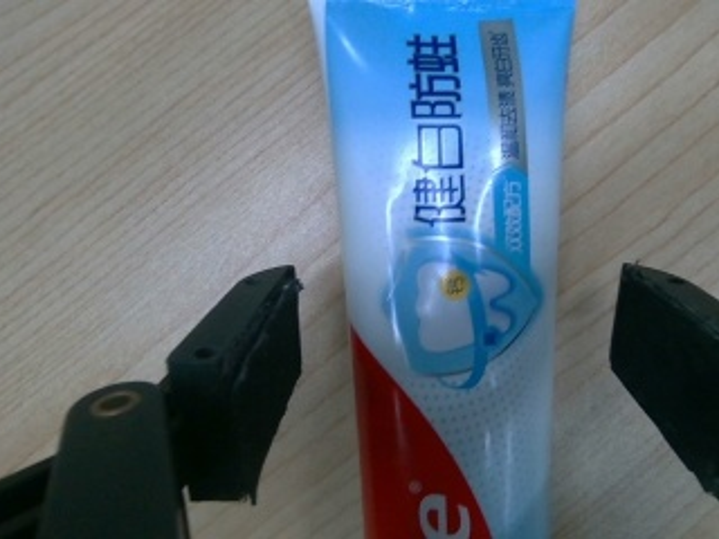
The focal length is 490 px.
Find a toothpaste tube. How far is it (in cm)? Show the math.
Location: (446, 68)
Endpoints: (344, 269), (556, 269)
Size in the image = 556 - 344 = 212 px
Physical size ~ 4.3 cm
Distance = focal length * physical size / size in the image = 490 * 4.3 / 212 = 9.9 cm
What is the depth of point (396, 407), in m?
0.094
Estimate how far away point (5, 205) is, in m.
0.121
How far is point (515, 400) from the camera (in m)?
0.095
